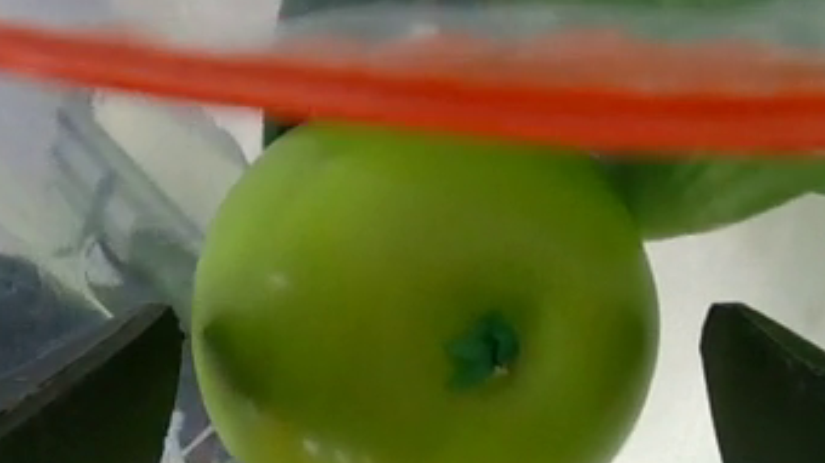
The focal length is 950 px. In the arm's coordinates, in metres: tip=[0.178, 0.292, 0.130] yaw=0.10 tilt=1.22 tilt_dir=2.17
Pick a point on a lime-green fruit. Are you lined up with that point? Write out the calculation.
Lime-green fruit: pixel (428, 333)
Spot straight below the gripper: (439, 320)
Gap right in the image ≈ 0.019 m
Gap up in the image ≈ -0.001 m
Image right, in the arm's axes = (cos(yaw), sin(yaw)) = (cos(0.10), sin(0.10)) = (0.995, 0.100)
Image up, in the arm's axes = (-sin(yaw), cos(yaw)) = (-0.100, 0.995)
Move = gap right × image right + gap up × image up = 0.019 × (0.995, 0.100) + (-0.001) × (-0.100, 0.995) = (0.019, 0.001) m
New position = tip + move = (0.178, 0.292) + (0.019, 0.001) = (0.197, 0.293) m
Distance to move = √(0.019² + 0.001²) = 0.019 m
Lined up (within 0.02 m)? 0.019 < 0.02, so yes
